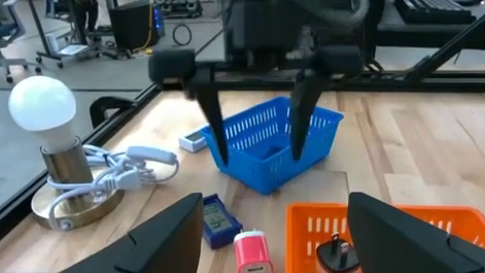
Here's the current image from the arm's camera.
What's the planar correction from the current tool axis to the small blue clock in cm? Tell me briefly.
Jog 3.5 cm left and 12.8 cm down.
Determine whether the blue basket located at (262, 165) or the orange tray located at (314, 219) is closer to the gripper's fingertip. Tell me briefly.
the orange tray
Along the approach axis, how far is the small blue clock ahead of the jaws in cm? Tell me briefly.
Still 18.2 cm.
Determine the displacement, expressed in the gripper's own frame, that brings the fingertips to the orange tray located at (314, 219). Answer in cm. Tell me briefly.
Go 4.5 cm right, 9.8 cm down and 14.5 cm forward.
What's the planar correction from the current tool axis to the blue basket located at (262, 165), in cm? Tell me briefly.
Go 0.4 cm right and 8.6 cm down.
